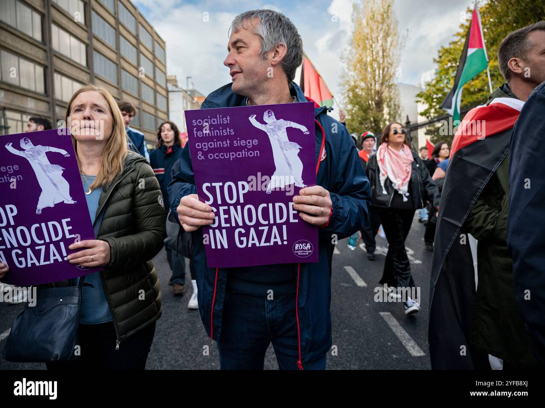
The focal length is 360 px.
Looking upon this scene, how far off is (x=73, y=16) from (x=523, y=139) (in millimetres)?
34695

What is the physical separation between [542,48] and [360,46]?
2623 centimetres

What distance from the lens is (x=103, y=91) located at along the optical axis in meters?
1.95

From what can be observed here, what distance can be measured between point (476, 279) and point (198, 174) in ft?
5.11

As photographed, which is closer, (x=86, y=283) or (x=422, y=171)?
(x=86, y=283)

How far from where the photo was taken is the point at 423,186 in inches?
176

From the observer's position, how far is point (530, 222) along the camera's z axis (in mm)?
969

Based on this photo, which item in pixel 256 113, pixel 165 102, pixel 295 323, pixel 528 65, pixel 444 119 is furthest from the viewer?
pixel 165 102

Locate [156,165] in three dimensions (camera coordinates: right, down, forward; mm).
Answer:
(-1745, -582, 5347)

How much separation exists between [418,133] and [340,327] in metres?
15.9

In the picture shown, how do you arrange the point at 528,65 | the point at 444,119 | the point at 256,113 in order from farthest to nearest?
1. the point at 444,119
2. the point at 528,65
3. the point at 256,113

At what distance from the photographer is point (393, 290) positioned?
444 cm

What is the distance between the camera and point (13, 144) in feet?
4.86

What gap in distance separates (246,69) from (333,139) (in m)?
0.49

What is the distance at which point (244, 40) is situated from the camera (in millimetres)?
1549

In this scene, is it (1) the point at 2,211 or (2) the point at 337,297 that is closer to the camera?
(1) the point at 2,211

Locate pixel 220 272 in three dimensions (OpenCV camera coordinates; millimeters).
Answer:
(-222, 294, 1537)

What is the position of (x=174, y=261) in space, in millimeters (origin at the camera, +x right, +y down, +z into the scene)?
(-1295, 759, 4697)

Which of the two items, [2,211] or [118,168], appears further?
[118,168]

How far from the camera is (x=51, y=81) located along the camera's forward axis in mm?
23818

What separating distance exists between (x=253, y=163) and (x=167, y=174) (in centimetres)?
413

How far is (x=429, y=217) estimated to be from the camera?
691 cm

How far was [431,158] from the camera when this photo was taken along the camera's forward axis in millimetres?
8808
